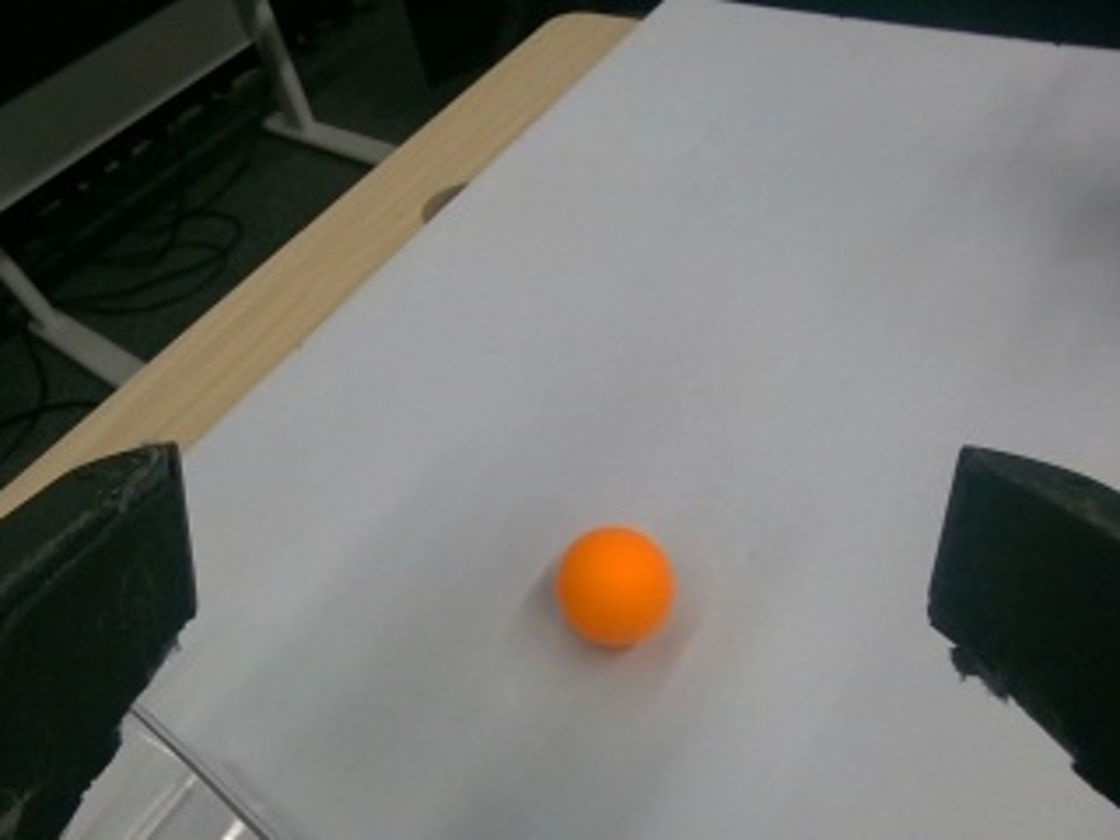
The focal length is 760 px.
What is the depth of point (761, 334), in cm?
35.4
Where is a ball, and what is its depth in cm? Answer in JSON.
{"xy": [617, 582], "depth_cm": 25.2}
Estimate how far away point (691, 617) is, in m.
0.277
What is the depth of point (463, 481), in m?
0.334
